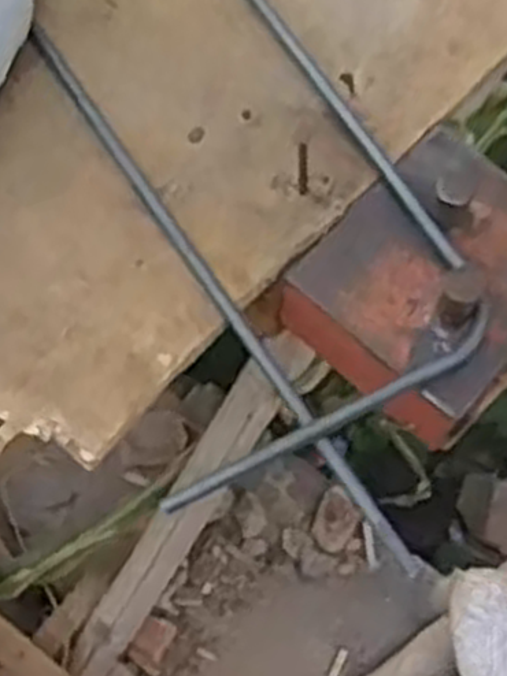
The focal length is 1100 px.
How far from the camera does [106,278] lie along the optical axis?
0.458 metres

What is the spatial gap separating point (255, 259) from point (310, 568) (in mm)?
990

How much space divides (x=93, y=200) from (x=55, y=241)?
0.96 inches

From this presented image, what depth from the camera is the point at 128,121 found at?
0.479m

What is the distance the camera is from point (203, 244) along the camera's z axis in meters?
0.461

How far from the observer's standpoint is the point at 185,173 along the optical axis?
1.548ft

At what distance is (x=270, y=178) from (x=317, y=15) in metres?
0.085

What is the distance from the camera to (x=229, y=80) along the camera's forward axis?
489 millimetres

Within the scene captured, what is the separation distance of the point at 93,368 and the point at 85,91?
128 millimetres

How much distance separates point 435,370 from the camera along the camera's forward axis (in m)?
0.430

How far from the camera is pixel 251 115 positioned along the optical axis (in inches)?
18.99

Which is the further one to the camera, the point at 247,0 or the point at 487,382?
the point at 247,0

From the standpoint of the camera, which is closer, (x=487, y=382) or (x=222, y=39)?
(x=487, y=382)

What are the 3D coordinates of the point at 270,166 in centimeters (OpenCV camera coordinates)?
(0.7, -7.3, 47.3)

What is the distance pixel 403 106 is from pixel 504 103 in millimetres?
642

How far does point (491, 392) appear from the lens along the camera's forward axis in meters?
0.448

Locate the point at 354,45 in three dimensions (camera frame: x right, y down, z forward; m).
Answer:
(0.045, -0.130, 0.495)

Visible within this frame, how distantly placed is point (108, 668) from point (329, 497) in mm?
348

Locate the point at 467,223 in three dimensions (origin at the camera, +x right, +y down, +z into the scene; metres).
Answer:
(0.088, -0.047, 0.459)

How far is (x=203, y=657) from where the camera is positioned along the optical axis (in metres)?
1.366
